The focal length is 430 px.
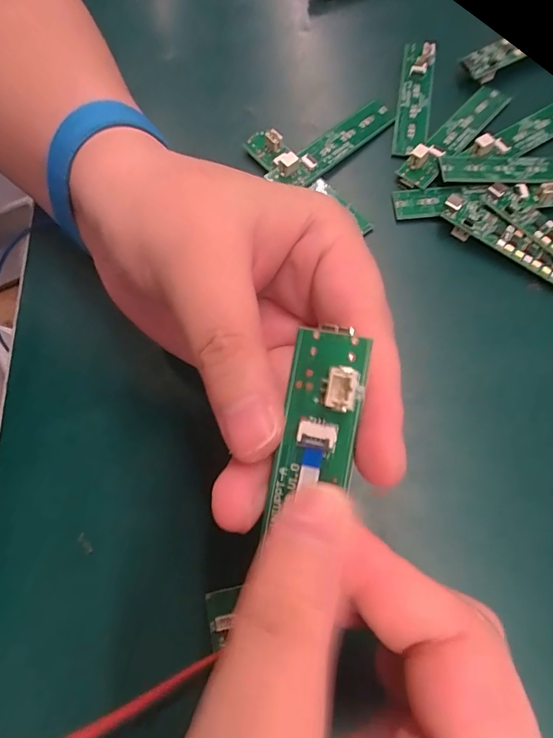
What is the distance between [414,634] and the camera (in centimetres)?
8.6

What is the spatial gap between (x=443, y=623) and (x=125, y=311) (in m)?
0.134

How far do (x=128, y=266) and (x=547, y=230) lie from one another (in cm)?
18.3

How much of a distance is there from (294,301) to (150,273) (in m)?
0.040

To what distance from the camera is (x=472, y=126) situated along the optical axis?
22.0 centimetres

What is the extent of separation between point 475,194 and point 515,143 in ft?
0.131

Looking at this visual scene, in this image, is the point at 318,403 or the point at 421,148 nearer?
the point at 318,403

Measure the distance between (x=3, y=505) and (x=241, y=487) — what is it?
0.130 m

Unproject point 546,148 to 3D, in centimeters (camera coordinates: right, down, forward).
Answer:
(13.6, -11.1, 21.8)

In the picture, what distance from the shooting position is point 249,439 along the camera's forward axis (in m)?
0.092

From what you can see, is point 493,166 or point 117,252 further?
point 493,166

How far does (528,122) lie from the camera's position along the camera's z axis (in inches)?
8.70

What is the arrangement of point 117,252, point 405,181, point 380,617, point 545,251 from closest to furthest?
point 380,617 < point 117,252 < point 545,251 < point 405,181

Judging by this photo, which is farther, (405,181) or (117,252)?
(405,181)

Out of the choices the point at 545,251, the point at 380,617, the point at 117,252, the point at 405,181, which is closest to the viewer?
the point at 380,617

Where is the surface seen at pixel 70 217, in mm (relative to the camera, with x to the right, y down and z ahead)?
(-79, -58, 165)

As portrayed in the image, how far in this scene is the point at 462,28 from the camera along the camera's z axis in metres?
0.267

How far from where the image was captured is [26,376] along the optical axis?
0.195 m

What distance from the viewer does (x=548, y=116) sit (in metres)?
0.223

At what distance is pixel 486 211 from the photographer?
19.9 cm

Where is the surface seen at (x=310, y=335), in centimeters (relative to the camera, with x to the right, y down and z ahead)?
(0.8, -0.8, 9.8)

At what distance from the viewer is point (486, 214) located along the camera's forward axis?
0.650ft
